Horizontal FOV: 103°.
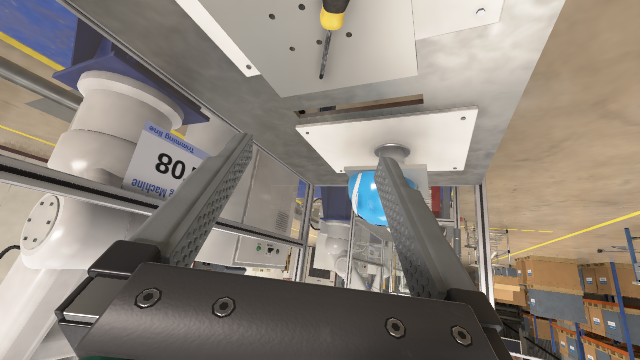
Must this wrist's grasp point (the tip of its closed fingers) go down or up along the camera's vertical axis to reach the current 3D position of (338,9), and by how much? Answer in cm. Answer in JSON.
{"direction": "up", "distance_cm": 15.7}

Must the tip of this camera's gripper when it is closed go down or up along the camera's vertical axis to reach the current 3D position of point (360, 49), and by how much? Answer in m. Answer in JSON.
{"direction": "up", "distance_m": 0.155}

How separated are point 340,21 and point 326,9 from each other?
0.071 ft

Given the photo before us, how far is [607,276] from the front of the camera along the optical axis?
25.815ft

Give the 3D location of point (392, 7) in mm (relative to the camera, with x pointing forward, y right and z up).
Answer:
(277, 78, 185)

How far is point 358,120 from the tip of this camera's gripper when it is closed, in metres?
0.597

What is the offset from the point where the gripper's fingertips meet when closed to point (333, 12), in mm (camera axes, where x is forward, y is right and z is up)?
(97, 17, 157)

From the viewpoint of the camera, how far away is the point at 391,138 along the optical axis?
797 mm

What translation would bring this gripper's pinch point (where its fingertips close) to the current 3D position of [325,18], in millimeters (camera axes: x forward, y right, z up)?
(107, 9, 157)

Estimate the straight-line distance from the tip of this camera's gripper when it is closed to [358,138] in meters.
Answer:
0.679

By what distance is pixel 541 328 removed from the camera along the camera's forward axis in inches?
544.75

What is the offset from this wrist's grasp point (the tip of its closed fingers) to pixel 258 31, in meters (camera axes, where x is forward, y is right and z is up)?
(0.162, -0.076, 0.175)

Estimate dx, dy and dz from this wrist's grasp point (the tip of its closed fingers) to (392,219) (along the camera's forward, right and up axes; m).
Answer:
(-0.040, 0.038, -0.034)

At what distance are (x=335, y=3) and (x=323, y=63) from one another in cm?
10.2

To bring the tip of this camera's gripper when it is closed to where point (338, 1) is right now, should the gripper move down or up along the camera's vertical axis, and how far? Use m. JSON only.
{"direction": "up", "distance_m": 0.158}

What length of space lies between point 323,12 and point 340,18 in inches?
0.74

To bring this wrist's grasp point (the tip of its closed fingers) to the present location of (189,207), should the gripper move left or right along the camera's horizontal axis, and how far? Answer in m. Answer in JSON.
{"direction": "left", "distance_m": 0.044}

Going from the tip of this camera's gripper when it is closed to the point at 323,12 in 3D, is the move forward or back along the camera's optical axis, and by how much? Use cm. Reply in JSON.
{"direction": "forward", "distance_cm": 10.3}

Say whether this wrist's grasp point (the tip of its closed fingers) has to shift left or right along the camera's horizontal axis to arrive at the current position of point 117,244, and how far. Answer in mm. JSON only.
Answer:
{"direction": "left", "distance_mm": 53}

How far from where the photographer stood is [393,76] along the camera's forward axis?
37.4cm
